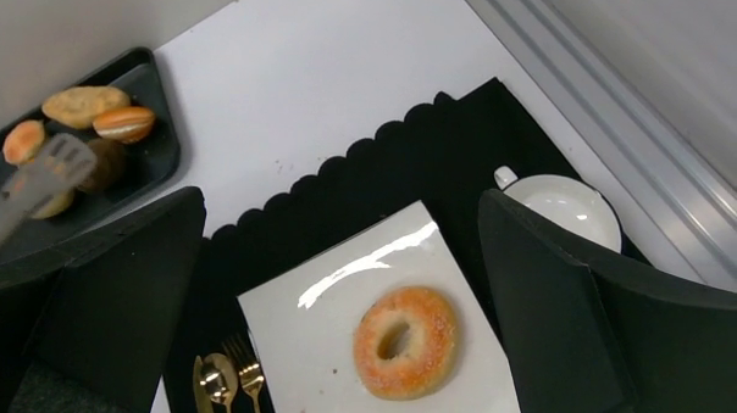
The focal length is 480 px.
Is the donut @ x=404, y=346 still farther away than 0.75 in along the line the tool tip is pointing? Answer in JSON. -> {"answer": true}
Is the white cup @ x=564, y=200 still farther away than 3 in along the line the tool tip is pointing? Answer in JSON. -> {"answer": true}
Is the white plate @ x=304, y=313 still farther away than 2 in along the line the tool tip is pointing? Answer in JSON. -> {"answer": true}
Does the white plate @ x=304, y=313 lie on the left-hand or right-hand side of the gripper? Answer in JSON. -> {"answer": "left"}
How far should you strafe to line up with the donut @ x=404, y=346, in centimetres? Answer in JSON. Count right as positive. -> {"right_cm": 4.6}
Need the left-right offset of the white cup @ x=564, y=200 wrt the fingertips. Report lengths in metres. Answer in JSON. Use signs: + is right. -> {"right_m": 0.182}
